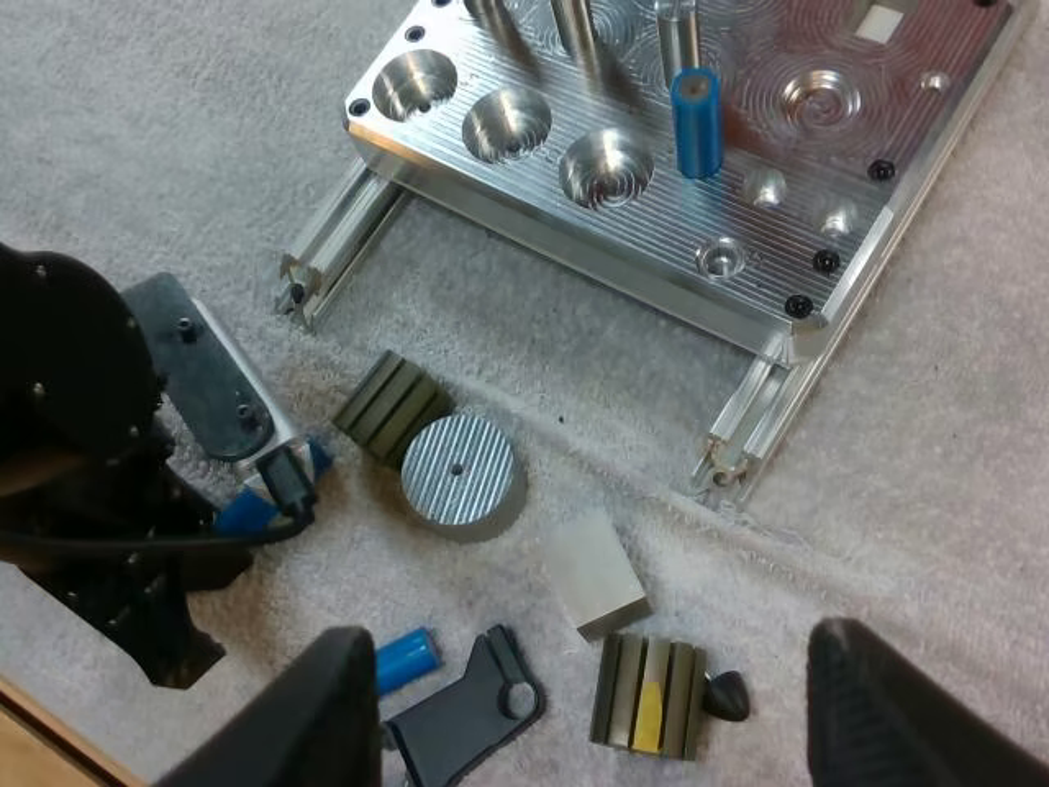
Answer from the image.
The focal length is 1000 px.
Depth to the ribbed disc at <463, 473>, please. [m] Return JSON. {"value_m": 0.418}
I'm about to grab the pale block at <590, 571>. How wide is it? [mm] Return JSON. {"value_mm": 31}
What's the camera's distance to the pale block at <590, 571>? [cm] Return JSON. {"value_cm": 38.6}
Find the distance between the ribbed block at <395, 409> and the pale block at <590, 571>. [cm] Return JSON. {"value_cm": 11.2}
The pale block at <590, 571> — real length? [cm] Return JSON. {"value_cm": 4.6}
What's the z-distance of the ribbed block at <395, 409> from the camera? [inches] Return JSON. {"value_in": 16.9}
